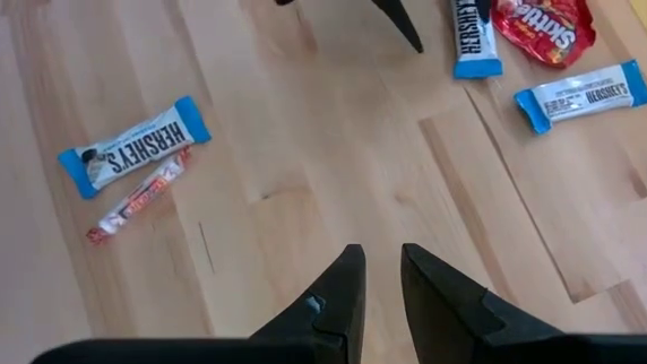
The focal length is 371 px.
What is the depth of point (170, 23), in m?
0.28
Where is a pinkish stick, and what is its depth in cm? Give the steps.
Location: (139, 202)
Edges: (93, 242), (191, 150)
Apparent size = √((191 − 93)² + (242 − 150)²) = 134 px
Real size ≈ 8.6 cm
Depth = focal length × real size ÷ apparent size = 371 × 8.6 ÷ 134 = 23.8 cm
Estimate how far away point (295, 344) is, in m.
0.04
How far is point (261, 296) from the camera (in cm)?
23.7
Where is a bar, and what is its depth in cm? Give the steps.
Location: (131, 147)
Edges: (71, 178), (200, 113)
Apparent size = √((200 − 71)² + (178 − 113)²) = 144 px
Real size ≈ 9.4 cm
Depth = focal length × real size ÷ apparent size = 371 × 9.4 ÷ 144 = 24.2 cm
